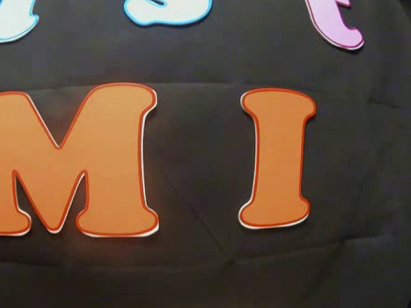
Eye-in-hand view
Which one is more in the foreground, point column 368, row 181 or point column 212, row 121?
Point column 212, row 121

From this vantage point, how far off is point column 395, row 152? (in centimetres)
66.1cm

Judge whether point column 25, row 292 lies more than 22cm away from the camera.
Yep

Find the real distance, not the image one, between point column 381, row 142 and point column 395, row 152. (in centimetres)
6.5cm

What distance separates point column 381, row 142 from the camera? (in centimetres)
65.1cm

camera to point column 175, row 69 distance pls
(in centimetres)
55.0cm

Quick one: depth of point column 95, row 175? (in centimetres)
50.0cm

Please determine how far apart point column 25, row 292 and point column 175, row 69 are. (in centimetres)
63.0cm

